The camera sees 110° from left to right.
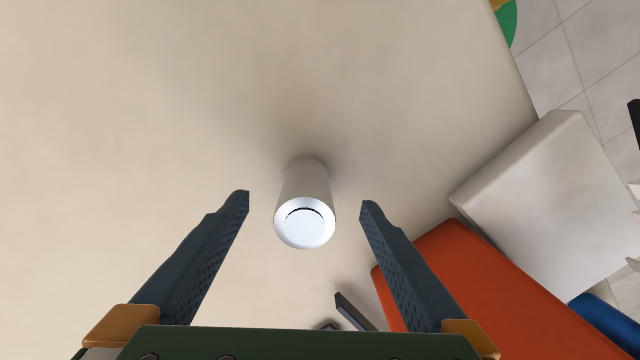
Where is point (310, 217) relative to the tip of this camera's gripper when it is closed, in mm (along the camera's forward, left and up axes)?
(-18, -4, -6)

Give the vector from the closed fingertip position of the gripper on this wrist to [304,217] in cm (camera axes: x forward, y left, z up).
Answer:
(-1.8, 0.0, -0.6)

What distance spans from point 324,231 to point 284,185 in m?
0.052

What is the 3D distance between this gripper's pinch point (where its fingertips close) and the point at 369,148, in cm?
10.0

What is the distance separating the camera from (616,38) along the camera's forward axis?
35.17 inches

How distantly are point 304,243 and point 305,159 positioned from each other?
91mm

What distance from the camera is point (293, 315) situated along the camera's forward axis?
298mm

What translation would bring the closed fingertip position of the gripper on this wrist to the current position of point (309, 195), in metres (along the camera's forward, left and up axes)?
(-0.018, -0.003, 0.009)

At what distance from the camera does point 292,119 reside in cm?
21.6

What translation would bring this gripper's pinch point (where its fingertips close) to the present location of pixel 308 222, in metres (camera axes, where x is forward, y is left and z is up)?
(-0.017, -0.003, -0.009)

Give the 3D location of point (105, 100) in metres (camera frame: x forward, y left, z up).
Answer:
(0.202, 0.190, 0.070)

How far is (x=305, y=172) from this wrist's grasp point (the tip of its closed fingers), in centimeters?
3.2

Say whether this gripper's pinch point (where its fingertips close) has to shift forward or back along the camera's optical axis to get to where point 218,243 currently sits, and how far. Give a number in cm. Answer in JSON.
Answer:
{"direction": "back", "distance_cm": 6.3}

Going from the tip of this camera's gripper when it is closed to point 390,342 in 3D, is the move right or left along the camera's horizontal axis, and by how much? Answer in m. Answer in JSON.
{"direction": "right", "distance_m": 0.027}

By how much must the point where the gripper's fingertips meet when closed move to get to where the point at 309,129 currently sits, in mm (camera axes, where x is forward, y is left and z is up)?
(53, 0, 67)

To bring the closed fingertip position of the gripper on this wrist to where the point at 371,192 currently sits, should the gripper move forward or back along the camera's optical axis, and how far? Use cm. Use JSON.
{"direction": "forward", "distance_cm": 7.8}

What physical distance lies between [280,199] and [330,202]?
0.035 meters

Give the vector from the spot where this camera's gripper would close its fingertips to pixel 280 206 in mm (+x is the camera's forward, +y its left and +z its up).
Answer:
(-17, 16, 1)

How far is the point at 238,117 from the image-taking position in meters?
0.213

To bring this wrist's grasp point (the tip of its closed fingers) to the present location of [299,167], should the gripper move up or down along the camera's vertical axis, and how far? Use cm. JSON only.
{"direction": "up", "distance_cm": 3.0}
